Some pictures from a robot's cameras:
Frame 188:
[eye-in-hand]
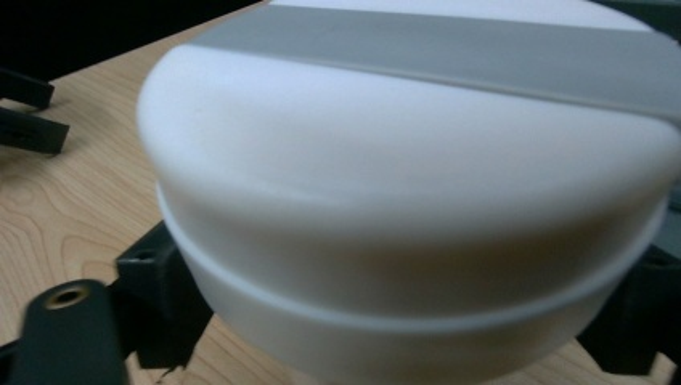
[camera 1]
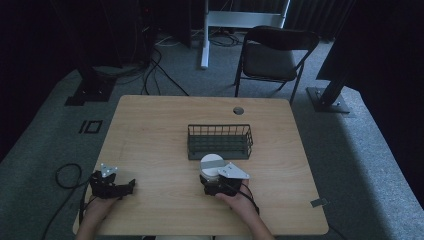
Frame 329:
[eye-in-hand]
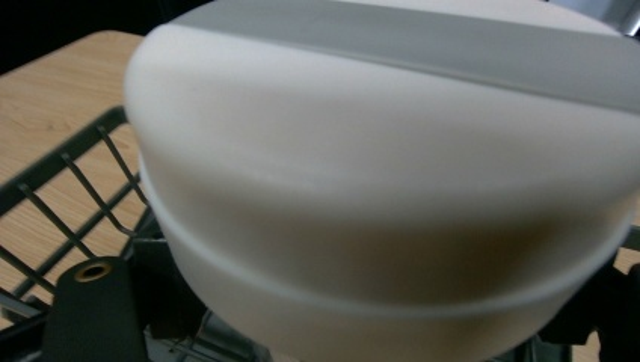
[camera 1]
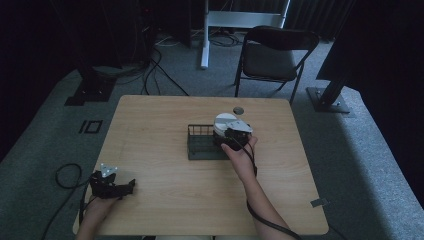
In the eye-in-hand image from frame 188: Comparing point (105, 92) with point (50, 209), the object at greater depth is point (105, 92).
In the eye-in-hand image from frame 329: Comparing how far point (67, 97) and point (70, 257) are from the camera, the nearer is point (70, 257).
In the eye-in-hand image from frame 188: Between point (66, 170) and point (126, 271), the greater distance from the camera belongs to point (66, 170).
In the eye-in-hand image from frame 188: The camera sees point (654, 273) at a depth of 0.060 metres.
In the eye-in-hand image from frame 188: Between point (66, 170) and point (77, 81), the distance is 0.172 metres.
